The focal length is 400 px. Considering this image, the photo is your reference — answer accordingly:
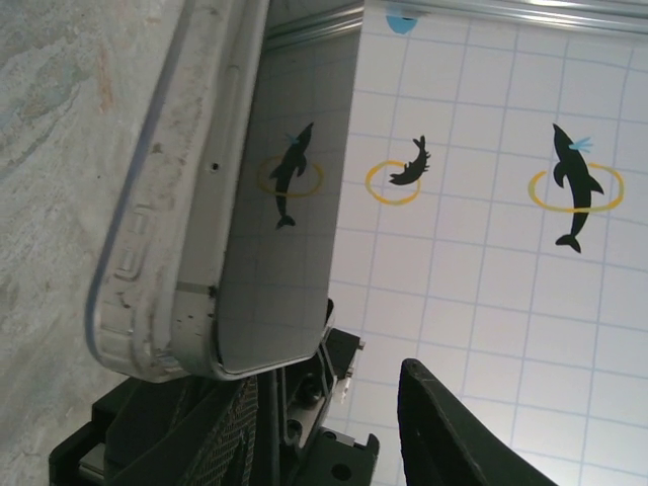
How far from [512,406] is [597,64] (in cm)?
52.1

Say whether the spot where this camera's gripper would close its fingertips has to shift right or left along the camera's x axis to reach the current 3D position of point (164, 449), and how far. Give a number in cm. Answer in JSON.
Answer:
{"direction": "left", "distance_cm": 2.5}

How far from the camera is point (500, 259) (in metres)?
0.58

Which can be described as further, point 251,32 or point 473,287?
point 473,287

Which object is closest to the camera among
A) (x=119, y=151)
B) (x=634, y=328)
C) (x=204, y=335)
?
(x=204, y=335)

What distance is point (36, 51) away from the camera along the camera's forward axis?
277 millimetres

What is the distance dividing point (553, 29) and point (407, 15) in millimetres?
221

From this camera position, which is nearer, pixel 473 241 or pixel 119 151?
pixel 119 151

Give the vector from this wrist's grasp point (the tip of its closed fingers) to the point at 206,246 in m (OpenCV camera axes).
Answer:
(-0.020, -0.033, -0.031)

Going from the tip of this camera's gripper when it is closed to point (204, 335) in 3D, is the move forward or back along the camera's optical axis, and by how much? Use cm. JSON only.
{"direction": "back", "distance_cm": 3.0}

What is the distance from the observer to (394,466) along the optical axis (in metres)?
0.56

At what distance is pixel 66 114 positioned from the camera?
0.31 meters

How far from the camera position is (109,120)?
0.37m

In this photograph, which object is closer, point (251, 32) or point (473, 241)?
point (251, 32)

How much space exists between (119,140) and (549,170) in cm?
56.8

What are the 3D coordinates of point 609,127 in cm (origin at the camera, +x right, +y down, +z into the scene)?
(42.4, -17.5, 58.1)

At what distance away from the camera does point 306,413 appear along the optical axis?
13.8 centimetres

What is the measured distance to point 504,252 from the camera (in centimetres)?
57.6

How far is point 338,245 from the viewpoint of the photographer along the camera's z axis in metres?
0.59

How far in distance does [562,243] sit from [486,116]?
217mm

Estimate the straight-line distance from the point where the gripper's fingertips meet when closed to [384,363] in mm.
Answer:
504

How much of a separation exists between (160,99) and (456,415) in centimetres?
7.3

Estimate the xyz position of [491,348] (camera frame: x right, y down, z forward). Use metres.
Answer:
(0.242, 0.149, 0.567)

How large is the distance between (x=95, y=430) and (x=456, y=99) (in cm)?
60.8

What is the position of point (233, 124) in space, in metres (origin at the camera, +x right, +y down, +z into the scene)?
(-0.015, -0.020, 0.066)

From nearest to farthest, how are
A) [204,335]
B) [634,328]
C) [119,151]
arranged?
[204,335] → [119,151] → [634,328]

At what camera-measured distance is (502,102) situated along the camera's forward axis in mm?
592
